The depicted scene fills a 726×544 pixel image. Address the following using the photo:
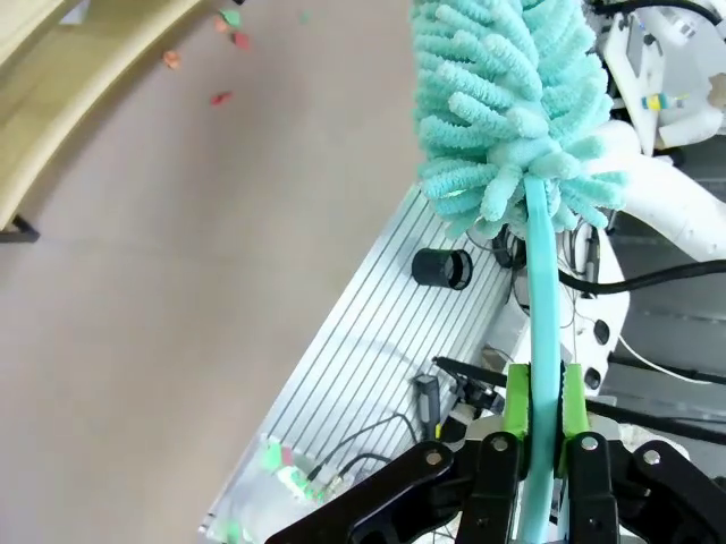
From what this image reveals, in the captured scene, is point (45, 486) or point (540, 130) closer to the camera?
point (540, 130)

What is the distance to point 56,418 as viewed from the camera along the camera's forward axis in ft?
1.148

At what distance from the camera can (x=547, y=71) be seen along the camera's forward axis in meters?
0.142

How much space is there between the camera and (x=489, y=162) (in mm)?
147

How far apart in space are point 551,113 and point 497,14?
0.151 feet

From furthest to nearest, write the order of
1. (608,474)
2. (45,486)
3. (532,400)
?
1. (45,486)
2. (532,400)
3. (608,474)

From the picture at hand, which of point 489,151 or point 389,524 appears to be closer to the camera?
point 389,524

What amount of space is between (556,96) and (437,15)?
2.35 inches

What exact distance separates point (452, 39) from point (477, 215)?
7.3 cm

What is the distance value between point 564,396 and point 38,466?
51.4 centimetres

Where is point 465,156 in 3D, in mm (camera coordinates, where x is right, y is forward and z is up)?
(37, 153, 54)

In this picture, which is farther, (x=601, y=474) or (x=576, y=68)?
(x=576, y=68)

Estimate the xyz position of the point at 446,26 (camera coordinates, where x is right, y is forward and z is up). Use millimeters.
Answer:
(31, 144, 111)

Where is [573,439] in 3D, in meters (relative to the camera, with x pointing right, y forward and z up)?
(0.054, 0.096, -0.039)

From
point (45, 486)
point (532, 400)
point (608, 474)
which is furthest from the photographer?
point (45, 486)

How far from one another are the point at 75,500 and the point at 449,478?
503 millimetres

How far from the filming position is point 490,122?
135 millimetres

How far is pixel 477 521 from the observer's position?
7.8 cm

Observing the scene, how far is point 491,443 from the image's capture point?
3.97 inches

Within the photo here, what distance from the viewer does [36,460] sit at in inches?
12.79

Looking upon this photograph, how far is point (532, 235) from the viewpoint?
133mm

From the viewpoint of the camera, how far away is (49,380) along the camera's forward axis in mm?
343
